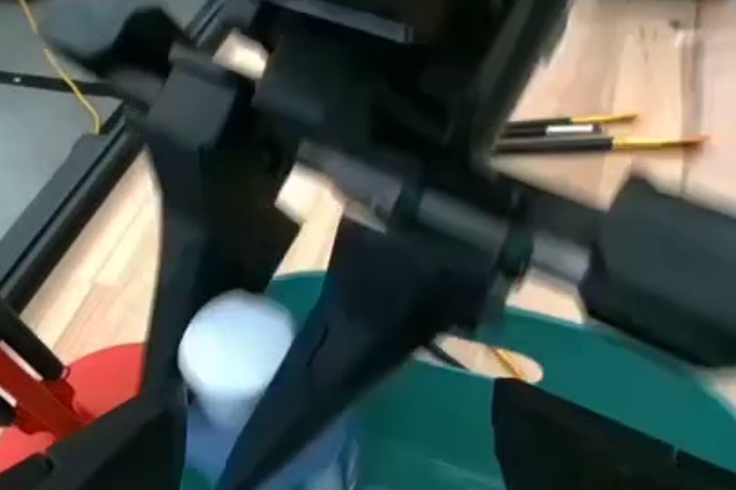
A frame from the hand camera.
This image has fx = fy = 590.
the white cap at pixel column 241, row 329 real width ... 24 mm
